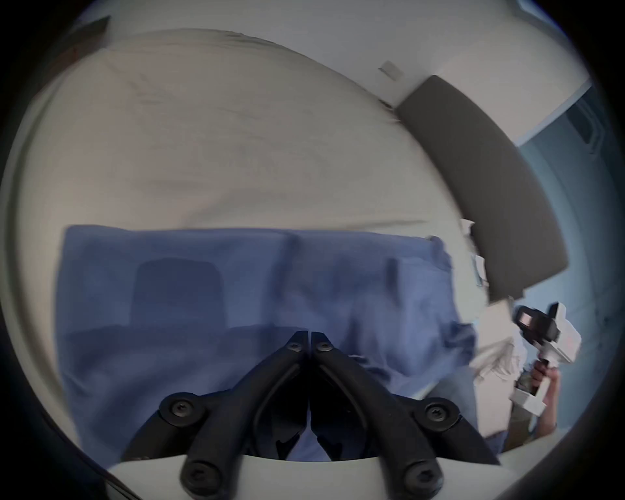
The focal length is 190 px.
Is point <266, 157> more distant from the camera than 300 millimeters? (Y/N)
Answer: N
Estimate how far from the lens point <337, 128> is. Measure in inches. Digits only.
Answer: 11.7
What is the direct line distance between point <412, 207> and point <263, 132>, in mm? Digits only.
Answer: 294
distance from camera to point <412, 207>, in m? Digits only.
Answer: 0.324
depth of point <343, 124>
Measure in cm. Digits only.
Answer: 32.5
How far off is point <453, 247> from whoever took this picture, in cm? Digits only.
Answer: 41.9
